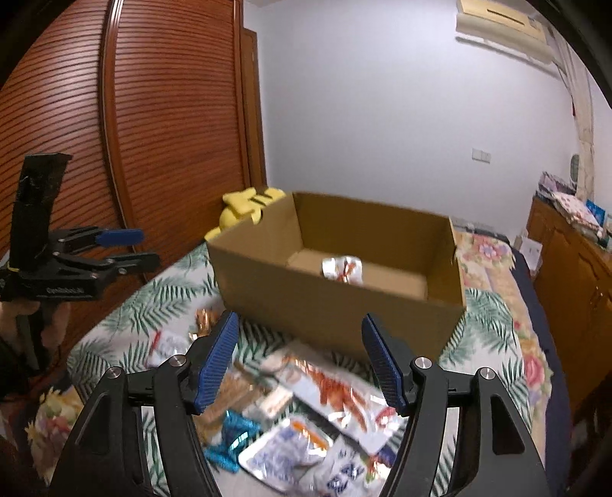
- What's the z-distance of the orange-printed white pouch at (337, 394) from the camera?
- I'd estimate 21.5cm.
- From the camera, how far is the blue foil wrapper at (233, 440)?
- Looks like 16.9cm.
- Estimate the camera's range to the spot at (263, 142).
- 206.6cm, roughly.
- Which is the closer of the two, the spot at (173, 270) or the silver tray pack at (283, 447)?
- The nearer one is the silver tray pack at (283, 447).
